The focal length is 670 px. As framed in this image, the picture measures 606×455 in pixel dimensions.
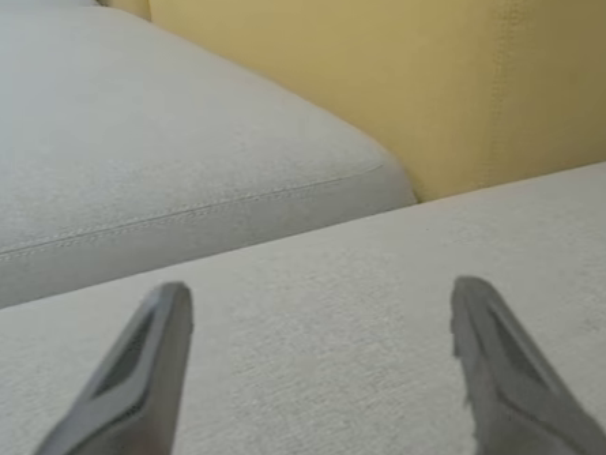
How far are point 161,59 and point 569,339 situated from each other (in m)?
0.787

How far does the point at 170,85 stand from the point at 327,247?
462mm

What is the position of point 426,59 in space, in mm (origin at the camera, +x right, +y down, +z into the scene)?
(130, -176, 698)

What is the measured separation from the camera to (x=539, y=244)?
1.360 feet

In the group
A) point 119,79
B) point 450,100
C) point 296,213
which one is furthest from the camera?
point 119,79

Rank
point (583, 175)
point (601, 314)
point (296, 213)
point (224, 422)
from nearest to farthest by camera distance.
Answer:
point (224, 422)
point (601, 314)
point (583, 175)
point (296, 213)

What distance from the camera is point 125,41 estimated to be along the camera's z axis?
1076 mm

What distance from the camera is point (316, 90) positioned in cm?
90.5

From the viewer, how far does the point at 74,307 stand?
375mm

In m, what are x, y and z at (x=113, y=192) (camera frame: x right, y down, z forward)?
(-0.162, -0.030, 0.576)

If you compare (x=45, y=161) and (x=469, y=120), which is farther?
(x=469, y=120)

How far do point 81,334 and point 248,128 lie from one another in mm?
386

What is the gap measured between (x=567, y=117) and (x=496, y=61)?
106 mm

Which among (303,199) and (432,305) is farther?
(303,199)

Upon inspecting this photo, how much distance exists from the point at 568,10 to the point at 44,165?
1.655ft

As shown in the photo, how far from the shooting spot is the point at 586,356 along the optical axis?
0.307 metres

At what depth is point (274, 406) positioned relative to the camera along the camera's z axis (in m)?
0.282

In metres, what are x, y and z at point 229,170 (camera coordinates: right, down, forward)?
(-0.068, -0.052, 0.622)

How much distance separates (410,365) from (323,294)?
0.256ft

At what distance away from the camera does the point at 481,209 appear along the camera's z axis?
1.587ft

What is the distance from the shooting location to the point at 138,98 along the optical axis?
0.756 meters

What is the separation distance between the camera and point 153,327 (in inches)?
3.61

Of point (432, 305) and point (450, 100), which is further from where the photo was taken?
point (450, 100)
